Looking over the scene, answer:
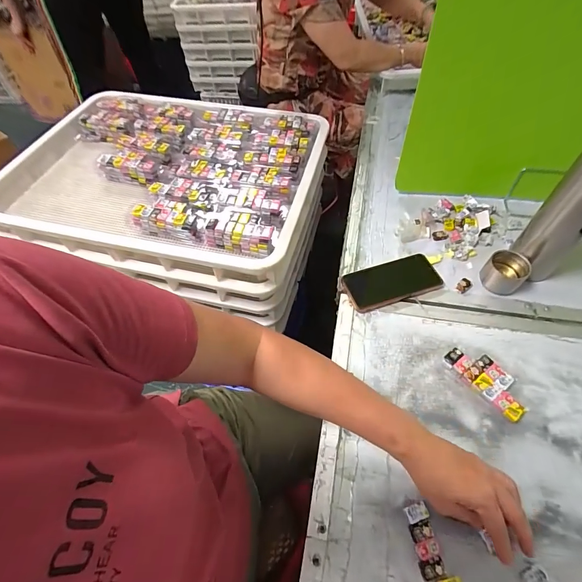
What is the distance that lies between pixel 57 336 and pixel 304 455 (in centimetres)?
49.8

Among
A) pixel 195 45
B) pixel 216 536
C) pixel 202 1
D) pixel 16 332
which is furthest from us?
pixel 195 45

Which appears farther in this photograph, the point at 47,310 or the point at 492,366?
the point at 492,366

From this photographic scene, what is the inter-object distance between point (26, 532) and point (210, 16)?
145.9cm

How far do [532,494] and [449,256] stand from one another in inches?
14.83

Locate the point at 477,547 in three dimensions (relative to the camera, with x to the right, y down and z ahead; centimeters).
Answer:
(21.5, 29.6, 38.8)

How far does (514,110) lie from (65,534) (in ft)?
3.671

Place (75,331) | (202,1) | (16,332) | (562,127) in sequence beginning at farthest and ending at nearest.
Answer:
(202,1)
(562,127)
(75,331)
(16,332)

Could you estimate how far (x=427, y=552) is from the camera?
0.382m

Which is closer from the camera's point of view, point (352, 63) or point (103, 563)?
point (103, 563)

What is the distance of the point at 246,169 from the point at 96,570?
2.080ft

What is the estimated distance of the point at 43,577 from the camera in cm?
17.6

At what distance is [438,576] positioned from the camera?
371 millimetres

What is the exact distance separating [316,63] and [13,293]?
1002mm

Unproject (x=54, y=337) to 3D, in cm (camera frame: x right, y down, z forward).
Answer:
(-14.2, 2.8, 20.1)

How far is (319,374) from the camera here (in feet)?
1.251

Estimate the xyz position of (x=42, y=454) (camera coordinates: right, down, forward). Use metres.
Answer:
(-0.137, 0.090, 0.186)

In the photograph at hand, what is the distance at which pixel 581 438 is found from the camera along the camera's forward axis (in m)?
0.448

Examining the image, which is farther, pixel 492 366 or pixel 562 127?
pixel 562 127

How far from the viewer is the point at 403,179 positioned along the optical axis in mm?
1130

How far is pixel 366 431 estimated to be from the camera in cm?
38.3

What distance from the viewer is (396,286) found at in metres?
0.592

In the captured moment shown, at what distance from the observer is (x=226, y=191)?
0.640 metres
